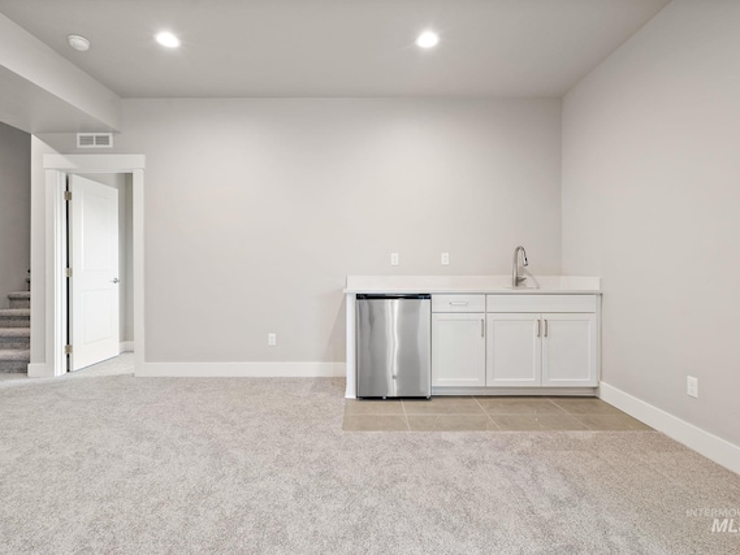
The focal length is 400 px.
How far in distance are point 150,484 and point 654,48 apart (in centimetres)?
382

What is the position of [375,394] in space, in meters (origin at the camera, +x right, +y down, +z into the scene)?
(0.04, 0.93, 3.16)

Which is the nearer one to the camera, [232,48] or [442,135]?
[232,48]

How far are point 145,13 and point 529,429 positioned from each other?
3.56 m

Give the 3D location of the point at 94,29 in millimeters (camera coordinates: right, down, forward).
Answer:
(-1825, -1644, 2607)

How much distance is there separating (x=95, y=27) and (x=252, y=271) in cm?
209

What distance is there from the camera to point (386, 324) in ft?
10.4

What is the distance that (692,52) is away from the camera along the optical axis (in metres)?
2.29

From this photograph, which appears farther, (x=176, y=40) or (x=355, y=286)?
(x=355, y=286)

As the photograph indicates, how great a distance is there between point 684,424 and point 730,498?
64 cm

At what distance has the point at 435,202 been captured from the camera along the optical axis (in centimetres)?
378

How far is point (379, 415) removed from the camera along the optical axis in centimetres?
280

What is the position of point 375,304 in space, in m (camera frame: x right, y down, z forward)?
(0.04, 0.22, 3.15)

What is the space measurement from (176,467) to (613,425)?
2648 mm

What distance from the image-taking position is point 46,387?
3.39 m

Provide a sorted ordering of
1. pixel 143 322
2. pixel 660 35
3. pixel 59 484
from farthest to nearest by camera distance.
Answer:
pixel 143 322 → pixel 660 35 → pixel 59 484

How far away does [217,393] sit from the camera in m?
3.24

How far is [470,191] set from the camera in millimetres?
3780

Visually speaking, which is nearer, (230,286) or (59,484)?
(59,484)

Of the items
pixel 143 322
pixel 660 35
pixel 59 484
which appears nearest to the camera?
pixel 59 484

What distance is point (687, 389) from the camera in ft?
7.69

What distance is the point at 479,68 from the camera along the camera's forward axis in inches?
125

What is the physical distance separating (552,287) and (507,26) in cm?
224
